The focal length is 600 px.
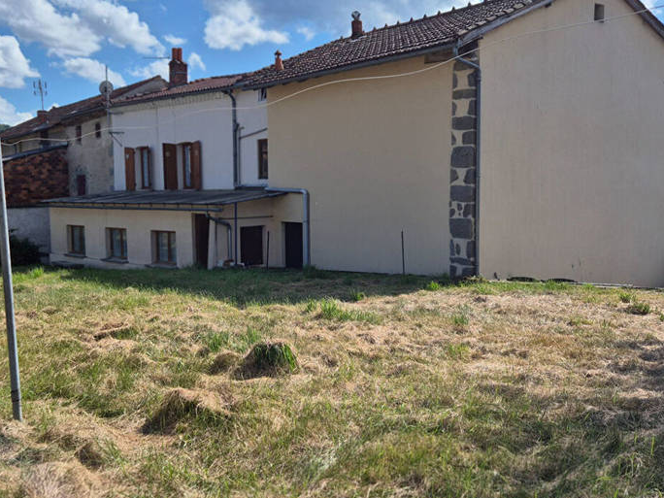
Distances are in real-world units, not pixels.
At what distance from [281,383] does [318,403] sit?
1.89 feet

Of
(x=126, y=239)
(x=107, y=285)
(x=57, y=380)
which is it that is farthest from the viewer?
(x=126, y=239)

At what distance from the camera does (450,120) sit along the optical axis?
11.8 meters

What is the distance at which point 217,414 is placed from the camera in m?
4.32

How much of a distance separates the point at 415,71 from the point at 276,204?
17.5ft

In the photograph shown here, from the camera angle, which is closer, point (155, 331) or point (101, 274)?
point (155, 331)

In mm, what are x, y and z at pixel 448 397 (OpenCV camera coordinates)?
(912, 1166, 4856)

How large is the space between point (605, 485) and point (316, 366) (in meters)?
2.77

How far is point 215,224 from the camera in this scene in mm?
15110

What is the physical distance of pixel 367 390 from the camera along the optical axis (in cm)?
508

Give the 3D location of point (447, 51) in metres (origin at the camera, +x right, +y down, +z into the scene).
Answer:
(2.19, -3.79, 11.62)

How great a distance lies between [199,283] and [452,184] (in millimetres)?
5283

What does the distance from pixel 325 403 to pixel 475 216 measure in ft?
25.5

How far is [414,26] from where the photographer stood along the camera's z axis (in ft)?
50.2

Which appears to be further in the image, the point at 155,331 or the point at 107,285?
the point at 107,285

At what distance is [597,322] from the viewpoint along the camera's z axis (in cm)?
787

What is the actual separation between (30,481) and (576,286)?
10.0 meters

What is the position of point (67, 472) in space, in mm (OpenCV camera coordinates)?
(-1510, 1273, 3339)

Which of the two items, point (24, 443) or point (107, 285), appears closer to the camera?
point (24, 443)

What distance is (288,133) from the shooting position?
15.3 metres

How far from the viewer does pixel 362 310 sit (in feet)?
28.5

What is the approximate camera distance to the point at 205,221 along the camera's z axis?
15.9m

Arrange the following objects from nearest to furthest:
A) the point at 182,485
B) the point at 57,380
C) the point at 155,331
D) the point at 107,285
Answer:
the point at 182,485 → the point at 57,380 → the point at 155,331 → the point at 107,285
